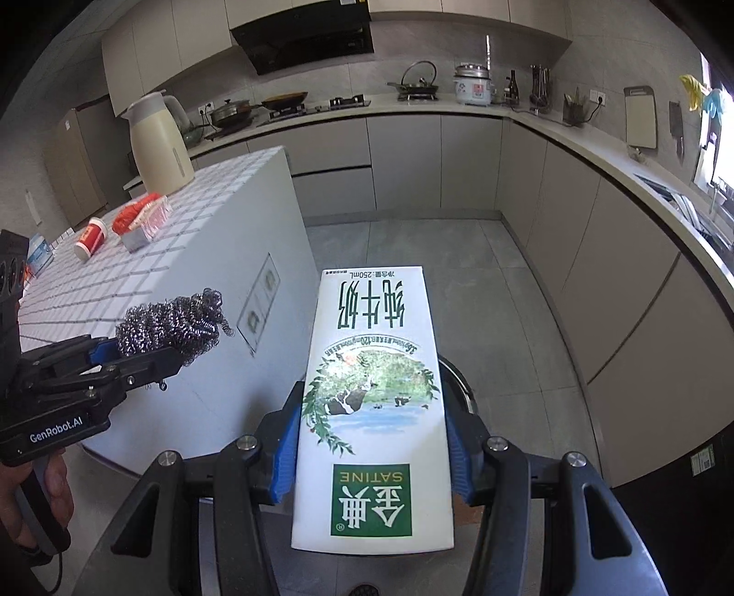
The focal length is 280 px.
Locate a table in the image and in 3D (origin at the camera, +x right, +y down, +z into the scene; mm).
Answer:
(152, 284), at (-233, -35, 234)

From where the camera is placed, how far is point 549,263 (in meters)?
1.137

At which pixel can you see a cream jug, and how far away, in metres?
[158, 146], 0.388 metres

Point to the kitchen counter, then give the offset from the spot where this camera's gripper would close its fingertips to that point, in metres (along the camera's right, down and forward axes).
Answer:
(413,107), offset (0.244, -1.211, 1.123)

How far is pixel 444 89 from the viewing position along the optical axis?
1.476m

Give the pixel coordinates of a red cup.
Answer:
[91,238]

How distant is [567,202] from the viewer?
0.886 meters

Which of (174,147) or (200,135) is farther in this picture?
(200,135)

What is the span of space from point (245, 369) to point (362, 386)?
0.376 meters

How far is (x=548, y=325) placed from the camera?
45.17 inches

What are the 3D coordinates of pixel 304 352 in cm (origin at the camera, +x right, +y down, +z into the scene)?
(-16.5, 9.1, 70.0)

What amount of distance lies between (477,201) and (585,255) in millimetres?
1000

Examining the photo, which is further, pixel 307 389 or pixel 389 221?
pixel 389 221

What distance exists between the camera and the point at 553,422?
851 mm

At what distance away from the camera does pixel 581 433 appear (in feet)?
2.600

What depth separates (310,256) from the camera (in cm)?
76.4

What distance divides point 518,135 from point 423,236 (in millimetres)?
870

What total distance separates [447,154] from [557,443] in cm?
159.3

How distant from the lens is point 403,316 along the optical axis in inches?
4.77

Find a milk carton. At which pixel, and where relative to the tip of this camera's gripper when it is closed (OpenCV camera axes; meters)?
(374,413), offset (0.001, -0.003, -0.035)

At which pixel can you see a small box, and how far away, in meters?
(147, 224), 0.301 meters

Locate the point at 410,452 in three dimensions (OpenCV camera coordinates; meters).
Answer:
(0.013, 0.045, 0.085)

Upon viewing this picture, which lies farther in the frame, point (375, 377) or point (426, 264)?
point (426, 264)
